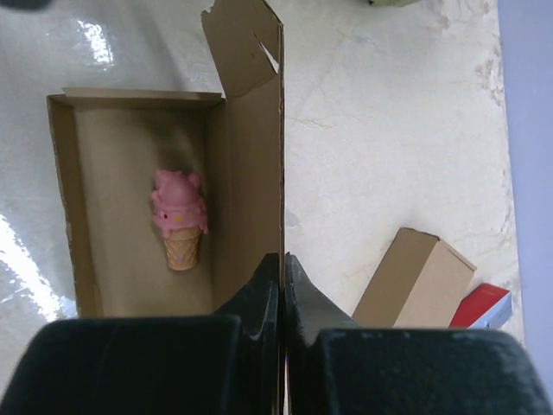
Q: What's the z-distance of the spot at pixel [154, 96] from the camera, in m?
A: 0.217 m
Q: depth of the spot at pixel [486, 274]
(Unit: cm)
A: 51.7 cm
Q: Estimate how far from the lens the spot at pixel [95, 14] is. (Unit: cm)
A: 22.4 cm
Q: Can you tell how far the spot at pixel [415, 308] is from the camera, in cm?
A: 36.2 cm
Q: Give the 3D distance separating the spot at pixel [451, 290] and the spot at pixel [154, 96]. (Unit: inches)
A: 14.3 in
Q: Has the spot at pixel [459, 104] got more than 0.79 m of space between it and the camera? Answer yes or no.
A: no
